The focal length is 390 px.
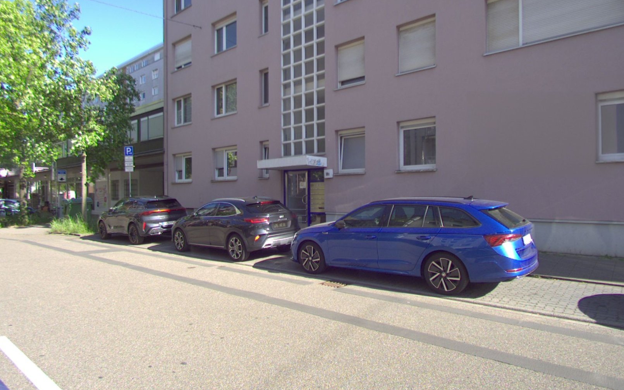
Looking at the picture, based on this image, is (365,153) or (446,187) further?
(365,153)

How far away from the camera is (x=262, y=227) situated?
892 cm

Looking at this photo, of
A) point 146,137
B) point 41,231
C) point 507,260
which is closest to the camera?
point 507,260

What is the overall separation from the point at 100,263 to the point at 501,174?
9.99 metres

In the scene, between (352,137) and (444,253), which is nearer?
(444,253)

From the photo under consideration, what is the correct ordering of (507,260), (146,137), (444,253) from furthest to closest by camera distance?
(146,137)
(444,253)
(507,260)

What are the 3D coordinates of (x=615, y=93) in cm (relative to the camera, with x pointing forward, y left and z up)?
(836, -637, 209)

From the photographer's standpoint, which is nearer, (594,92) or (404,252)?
(404,252)

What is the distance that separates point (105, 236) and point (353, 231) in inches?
444

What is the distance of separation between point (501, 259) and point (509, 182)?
14.7 feet

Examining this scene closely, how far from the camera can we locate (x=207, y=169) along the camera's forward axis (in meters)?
17.3

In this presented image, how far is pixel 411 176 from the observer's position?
1106 cm

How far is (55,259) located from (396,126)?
32.6 feet

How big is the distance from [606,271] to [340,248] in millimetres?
4705

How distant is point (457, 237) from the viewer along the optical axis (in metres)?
5.91

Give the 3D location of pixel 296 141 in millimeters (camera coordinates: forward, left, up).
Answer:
(13977, 589, 1882)

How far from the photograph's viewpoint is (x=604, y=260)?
798 centimetres

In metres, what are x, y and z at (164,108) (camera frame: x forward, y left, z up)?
(19.61, 7.62, 4.33)

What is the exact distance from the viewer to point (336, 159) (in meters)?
12.8

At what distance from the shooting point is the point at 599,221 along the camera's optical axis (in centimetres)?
837

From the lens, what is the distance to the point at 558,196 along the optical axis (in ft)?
28.9

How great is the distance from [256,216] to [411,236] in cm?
398

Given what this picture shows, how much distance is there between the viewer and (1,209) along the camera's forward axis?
2298 centimetres
